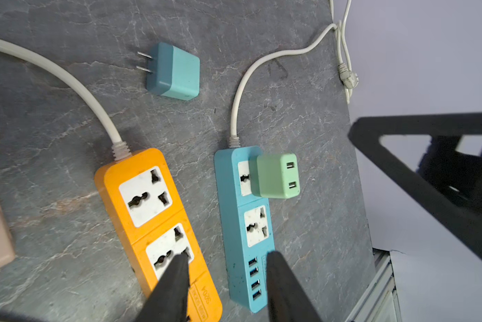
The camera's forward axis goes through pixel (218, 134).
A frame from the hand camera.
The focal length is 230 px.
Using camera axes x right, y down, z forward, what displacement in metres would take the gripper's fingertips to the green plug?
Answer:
[0.050, -0.018, 0.136]
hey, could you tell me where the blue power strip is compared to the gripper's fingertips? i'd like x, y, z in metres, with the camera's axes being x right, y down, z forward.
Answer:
[0.022, 0.023, 0.152]
